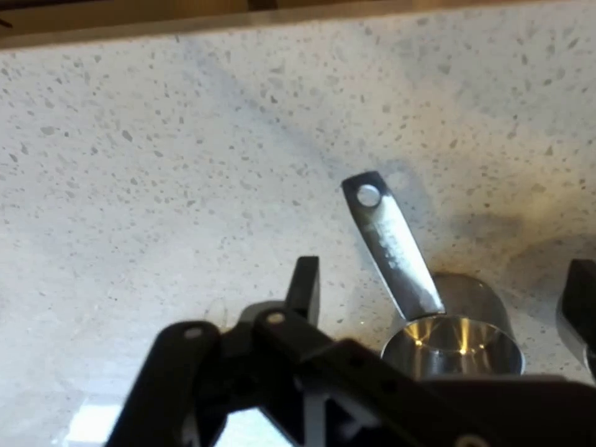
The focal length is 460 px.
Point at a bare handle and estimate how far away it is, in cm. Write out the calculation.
Position in the image: (373, 205)
Edges: (358, 175), (425, 315)
Apparent size = √((425 - 358)² + (315 - 175)²) = 155 px
True size ≈ 6.6 cm
Distance from the camera = focal length · true size / apparent size = 460 · 6.6 / 155 = 19.6 cm
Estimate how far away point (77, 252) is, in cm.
24.6
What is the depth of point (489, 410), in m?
0.086
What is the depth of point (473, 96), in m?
0.166
